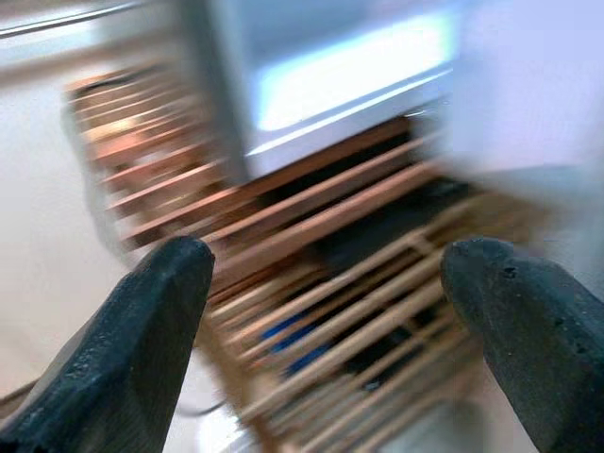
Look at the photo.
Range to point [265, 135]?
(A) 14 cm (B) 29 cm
B
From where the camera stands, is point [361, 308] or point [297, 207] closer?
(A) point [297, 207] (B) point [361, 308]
A
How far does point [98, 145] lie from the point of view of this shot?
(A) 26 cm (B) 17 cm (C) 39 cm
C
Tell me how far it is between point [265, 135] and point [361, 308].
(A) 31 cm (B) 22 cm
B
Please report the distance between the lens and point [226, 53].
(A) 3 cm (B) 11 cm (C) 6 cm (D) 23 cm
D
